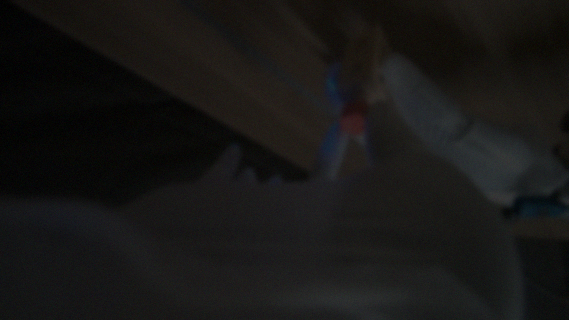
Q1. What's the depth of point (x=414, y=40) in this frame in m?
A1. 0.216 m

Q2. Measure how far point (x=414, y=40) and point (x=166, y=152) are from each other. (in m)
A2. 0.470 m

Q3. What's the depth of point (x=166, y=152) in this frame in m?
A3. 0.435 m

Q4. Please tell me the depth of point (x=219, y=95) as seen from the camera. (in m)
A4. 0.402 m

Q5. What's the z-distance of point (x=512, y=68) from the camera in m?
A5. 0.212 m

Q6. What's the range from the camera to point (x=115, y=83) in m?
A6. 0.402 m

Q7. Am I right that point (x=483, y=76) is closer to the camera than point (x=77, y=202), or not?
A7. yes

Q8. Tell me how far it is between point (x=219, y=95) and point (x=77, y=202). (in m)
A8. 0.309 m

